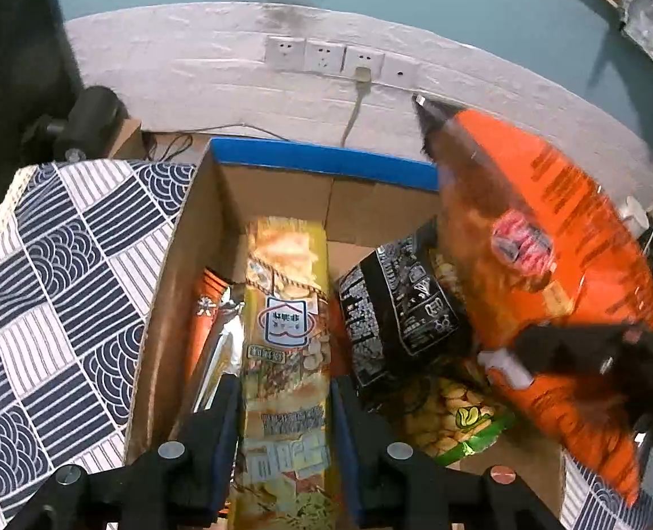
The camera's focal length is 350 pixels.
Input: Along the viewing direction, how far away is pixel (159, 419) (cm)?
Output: Looks like 15.0 cm.
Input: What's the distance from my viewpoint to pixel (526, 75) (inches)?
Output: Close to 25.1 in.
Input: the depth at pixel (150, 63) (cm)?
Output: Approximately 65.7 cm.
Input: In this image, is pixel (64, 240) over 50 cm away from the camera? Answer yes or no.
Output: no
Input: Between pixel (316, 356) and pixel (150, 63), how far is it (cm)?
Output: It's about 85.2 cm.
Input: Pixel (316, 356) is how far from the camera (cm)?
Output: The camera is 12.1 cm from pixel (316, 356).
